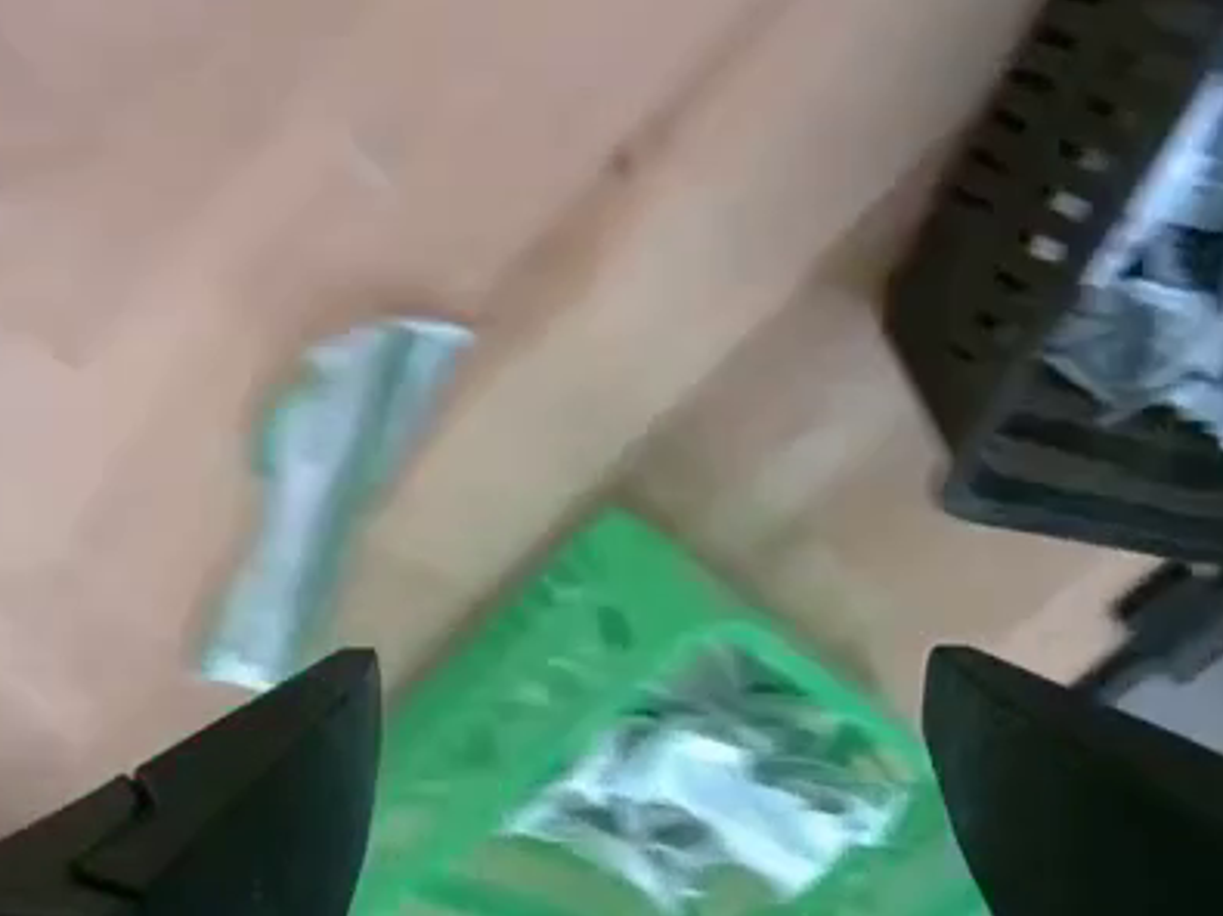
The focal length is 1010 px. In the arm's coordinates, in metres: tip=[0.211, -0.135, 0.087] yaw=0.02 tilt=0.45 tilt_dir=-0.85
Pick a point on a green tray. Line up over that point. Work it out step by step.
Green tray: pixel (484, 750)
Going straight down, the gripper lands at: (465, 313)
Error right in the picture ≈ -0.011 m
Error up in the picture ≈ -0.061 m
Picture right, in the arm's axes = (cos(yaw), sin(yaw)) = (cos(0.02), sin(0.02)) = (1.000, 0.020)
Picture up, in the arm's axes = (-sin(yaw), cos(yaw)) = (-0.020, 1.000)
Move = error right × picture right + error up × picture up = -0.011 × (1.000, 0.020) + (-0.061) × (-0.020, 1.000) = (-0.010, -0.061) m
New position = tip + move = (0.211, -0.135) + (-0.010, -0.061) = (0.201, -0.196) m
Length of the move = √((-0.010)² + (-0.061)²) = 0.062 m
Lined up to begin with (within 0.02 m)? 0.062 ≥ 0.02, so no
